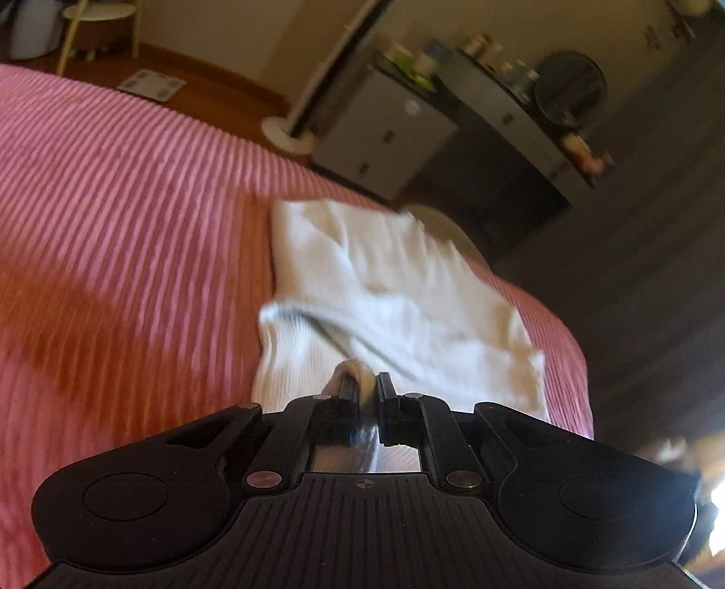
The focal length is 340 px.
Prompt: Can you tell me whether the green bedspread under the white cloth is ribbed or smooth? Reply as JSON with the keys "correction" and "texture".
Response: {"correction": "The bedspread is pink, not green.", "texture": "ribbed"}

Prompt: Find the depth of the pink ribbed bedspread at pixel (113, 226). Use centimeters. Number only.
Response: 23.5

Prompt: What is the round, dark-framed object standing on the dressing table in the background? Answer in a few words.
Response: A round mirror

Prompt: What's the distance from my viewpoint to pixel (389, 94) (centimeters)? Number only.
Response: 107.4

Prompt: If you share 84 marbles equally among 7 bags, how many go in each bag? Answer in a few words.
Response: 12 marbles

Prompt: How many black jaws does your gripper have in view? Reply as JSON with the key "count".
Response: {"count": 2}

